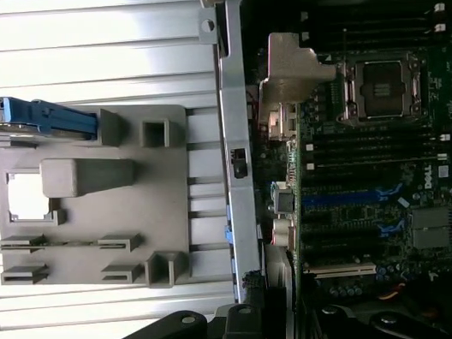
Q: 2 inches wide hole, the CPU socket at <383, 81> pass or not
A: No.
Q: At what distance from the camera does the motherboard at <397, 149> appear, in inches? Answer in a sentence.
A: Measured from the camera, the motherboard at <397, 149> is 14.7 inches away.
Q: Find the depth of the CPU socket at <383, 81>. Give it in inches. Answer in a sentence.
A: In camera coordinates, the CPU socket at <383, 81> has a depth of 14.4 inches.
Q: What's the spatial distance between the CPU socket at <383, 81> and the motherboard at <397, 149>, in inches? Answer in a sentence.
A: The motherboard at <397, 149> lies at a distance from the CPU socket at <383, 81> of about 3.0 inches.
